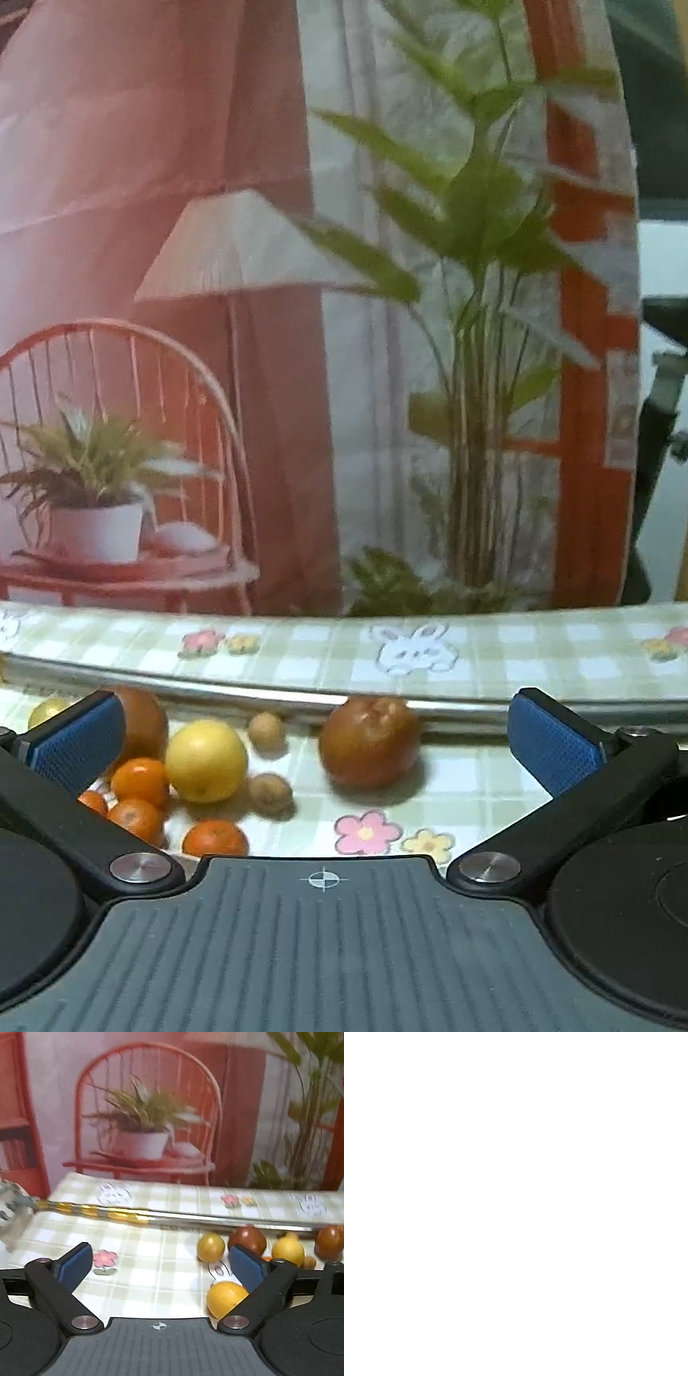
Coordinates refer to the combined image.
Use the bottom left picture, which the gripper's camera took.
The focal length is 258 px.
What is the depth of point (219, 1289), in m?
0.29
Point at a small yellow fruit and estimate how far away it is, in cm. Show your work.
Position in the image: (210, 1247)
Edge pixels: (204, 1263), (216, 1233)
Size in pixels = √((216 − 204)² + (1263 − 1233)²) = 32 px
Actual size ≈ 4.9 cm
Depth = focal length × actual size / size in pixels = 258 × 4.9 / 32 = 39.5 cm
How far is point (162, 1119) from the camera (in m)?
0.66
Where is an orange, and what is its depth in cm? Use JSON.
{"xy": [225, 1298], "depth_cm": 28.0}
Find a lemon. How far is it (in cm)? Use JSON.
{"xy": [288, 1249], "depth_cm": 34.6}
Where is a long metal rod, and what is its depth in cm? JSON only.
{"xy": [199, 1220], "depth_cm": 43.8}
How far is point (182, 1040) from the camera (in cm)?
54.5
